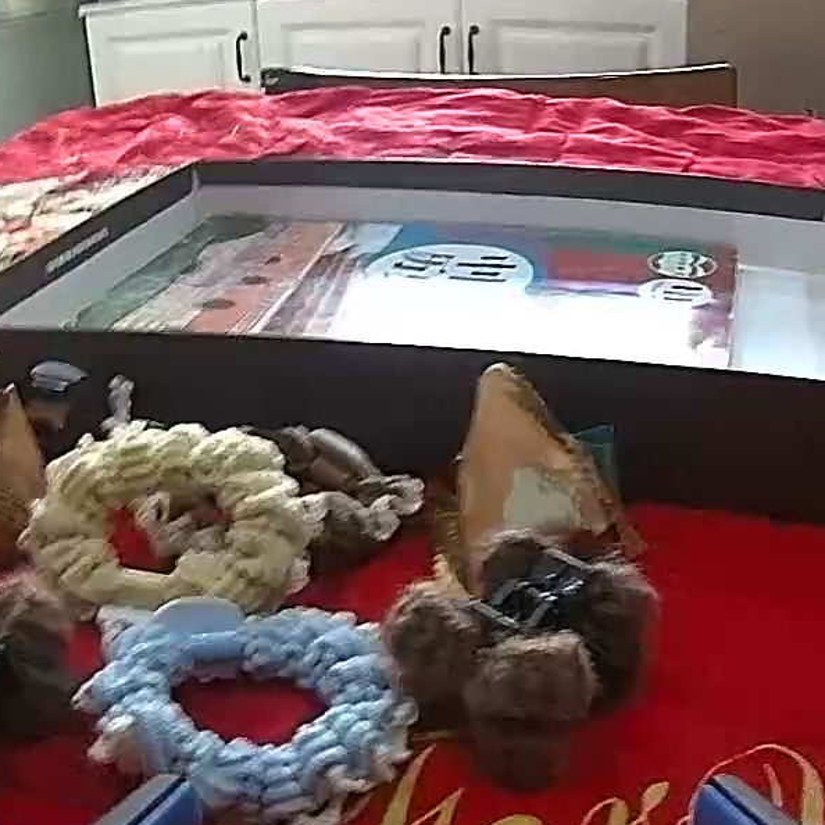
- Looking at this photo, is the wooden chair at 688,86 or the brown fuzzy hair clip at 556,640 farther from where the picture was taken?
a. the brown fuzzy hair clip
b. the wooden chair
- b
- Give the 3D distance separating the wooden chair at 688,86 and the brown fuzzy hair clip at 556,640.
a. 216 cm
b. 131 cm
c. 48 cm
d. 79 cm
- d
